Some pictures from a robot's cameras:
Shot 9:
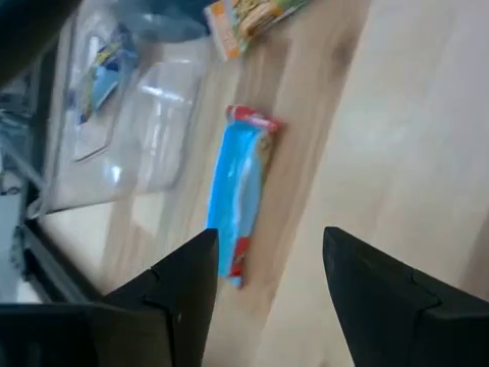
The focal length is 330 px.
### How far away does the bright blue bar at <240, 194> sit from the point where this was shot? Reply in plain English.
From the lens, the bright blue bar at <240, 194> is about 21.8 centimeters away.

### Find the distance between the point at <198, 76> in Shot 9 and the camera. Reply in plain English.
The estimated depth of the point at <198, 76> in Shot 9 from the camera is 26.4 centimeters.

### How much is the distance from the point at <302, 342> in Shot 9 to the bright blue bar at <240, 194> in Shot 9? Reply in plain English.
Measured in 3D, the distance from the point at <302, 342> in Shot 9 to the bright blue bar at <240, 194> in Shot 9 is 10.3 centimeters.

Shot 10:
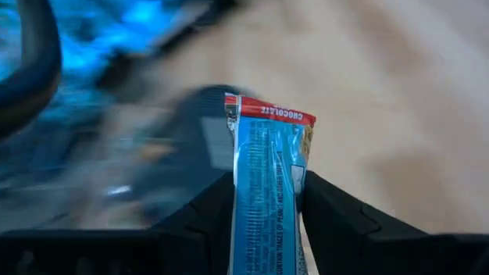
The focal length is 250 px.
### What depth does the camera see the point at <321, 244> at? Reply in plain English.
From the lens, the point at <321, 244> is about 8.2 centimeters away.

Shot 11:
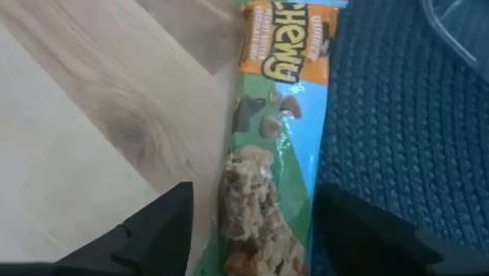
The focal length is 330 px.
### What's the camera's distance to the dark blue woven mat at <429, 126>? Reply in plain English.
The dark blue woven mat at <429, 126> has a depth from the camera of 12.9 centimeters.

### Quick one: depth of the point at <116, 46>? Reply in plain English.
The estimated depth of the point at <116, 46> from the camera is 12.5 centimeters.

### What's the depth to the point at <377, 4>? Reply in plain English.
The range from the camera to the point at <377, 4> is 14.0 centimeters.

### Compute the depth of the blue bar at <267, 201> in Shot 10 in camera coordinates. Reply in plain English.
From the lens, the blue bar at <267, 201> in Shot 10 is about 8.9 centimeters away.

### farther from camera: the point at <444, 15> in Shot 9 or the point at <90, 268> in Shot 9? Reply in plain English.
Of the point at <444, 15> in Shot 9 and the point at <90, 268> in Shot 9, the one sitting further away is the point at <90, 268> in Shot 9.

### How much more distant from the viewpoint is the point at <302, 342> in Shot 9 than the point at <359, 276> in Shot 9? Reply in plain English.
The depth gap between the point at <359, 276> in Shot 9 and the farther point at <302, 342> in Shot 9 is 13.0 centimeters.

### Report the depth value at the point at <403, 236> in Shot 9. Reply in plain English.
The distance from the camera to the point at <403, 236> in Shot 9 is 17.1 centimeters.

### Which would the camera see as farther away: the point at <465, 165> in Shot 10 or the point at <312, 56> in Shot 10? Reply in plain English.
Given the point at <465, 165> in Shot 10 and the point at <312, 56> in Shot 10, the farther one from the lens is the point at <312, 56> in Shot 10.

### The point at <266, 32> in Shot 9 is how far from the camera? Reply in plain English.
The point at <266, 32> in Shot 9 is at a depth of 22.1 centimeters.

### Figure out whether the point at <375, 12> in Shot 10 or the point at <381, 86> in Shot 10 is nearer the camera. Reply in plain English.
From the camera's viewpoint, the closer of the point at <381, 86> in Shot 10 and the point at <375, 12> in Shot 10 is the point at <381, 86> in Shot 10.

